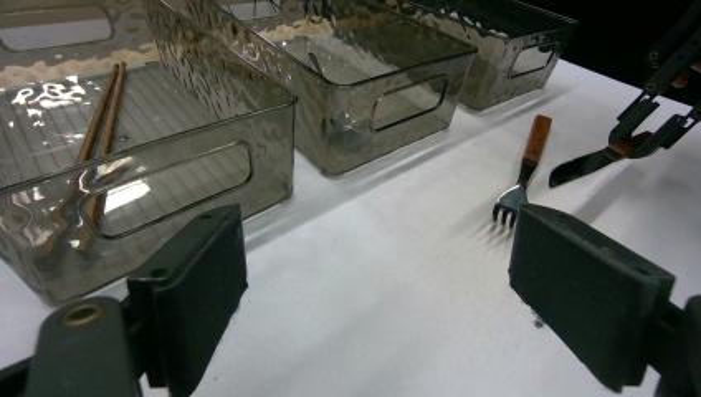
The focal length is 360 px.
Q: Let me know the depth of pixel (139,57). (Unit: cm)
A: 36.7 centimetres from the camera.
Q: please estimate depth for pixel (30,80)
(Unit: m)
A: Estimated at 0.324 metres.
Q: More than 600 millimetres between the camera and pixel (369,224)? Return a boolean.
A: false
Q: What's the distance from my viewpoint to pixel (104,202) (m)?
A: Maybe 0.230 metres.
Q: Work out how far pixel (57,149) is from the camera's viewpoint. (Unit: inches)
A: Close to 10.4 inches.
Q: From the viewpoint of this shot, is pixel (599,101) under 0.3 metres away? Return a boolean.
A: false
